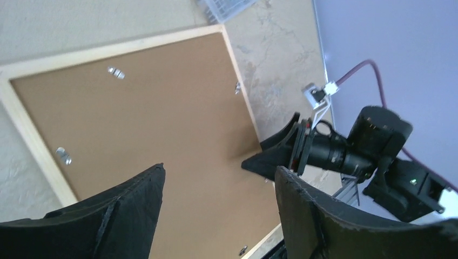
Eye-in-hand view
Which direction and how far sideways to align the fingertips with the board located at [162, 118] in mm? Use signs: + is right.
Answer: -104
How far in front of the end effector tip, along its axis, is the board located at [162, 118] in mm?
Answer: 183
